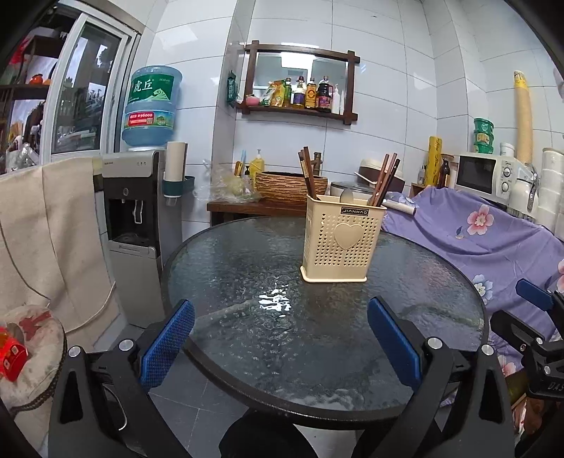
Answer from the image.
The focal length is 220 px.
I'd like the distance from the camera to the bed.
Not visible
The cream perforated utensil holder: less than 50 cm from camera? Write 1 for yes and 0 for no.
1
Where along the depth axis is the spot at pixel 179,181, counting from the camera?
81.1 cm
